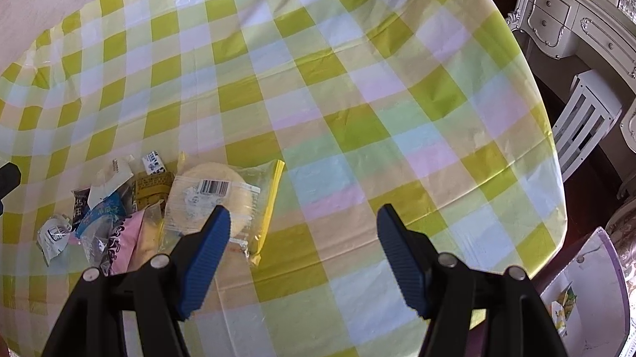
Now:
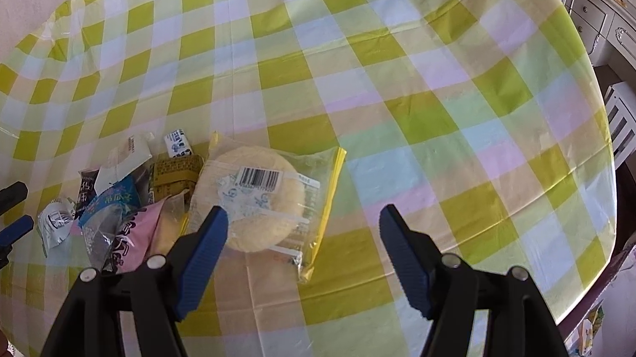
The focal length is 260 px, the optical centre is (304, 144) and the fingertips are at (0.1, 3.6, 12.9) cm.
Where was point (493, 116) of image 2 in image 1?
[426, 121]
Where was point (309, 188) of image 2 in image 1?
[251, 193]
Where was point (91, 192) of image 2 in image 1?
[85, 207]
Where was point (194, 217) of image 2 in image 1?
[169, 220]
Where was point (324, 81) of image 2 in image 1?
[273, 102]
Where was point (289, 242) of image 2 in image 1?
[240, 235]
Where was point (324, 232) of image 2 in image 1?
[268, 227]
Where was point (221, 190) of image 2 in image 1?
[187, 198]
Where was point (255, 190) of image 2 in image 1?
[211, 196]
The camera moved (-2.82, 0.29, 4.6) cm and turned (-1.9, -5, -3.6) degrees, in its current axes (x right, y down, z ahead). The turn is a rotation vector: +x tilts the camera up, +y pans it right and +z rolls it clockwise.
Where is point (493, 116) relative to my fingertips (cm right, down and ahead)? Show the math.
In image 1: (426, 121)
Lens distortion: too large to triangulate
Estimated depth ≈ 21.0 cm
Right of the camera ≈ 19.0 cm
Down from the camera ≈ -2.8 cm
Offset = (right, down, depth) - fingertips = (19.0, -2.8, 21.0) - (0.1, 3.6, 12.9) = (18.9, -6.4, 8.1) cm
Would the fingertips close on that exact spot? no
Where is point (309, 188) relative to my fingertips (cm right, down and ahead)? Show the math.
In image 1: (251, 193)
Lens distortion: small
With the camera's turn undone = (251, 193) rotated by (1.9, 5, 3.6) degrees = (272, 181)
Parallax in x = 272 - 309 = -37 px
Pixels from centre = 272 - 304 = -32 px
Depth = (focal length · move right - pixels from centre · move ahead) / parallax = (260 · (-2.82) - (-32) · 4.6) / (-37) = (-733.2 - (-147.2)) / (-37) = -586 / (-37) = 15.8 cm
Right of the camera = (x - centre x) · depth / focal length = (309 - 304) · 15.8 / 260 = 0.3 cm
Down from the camera = (y - centre y) · depth / focal length = (188 - 144) · 15.8 / 260 = 2.7 cm
Offset = (right, down, depth) - fingertips = (0.3, 2.7, 15.8) - (0.1, 3.6, 12.9) = (0.2, -0.9, 2.9) cm
Would the fingertips close on that exact spot? no
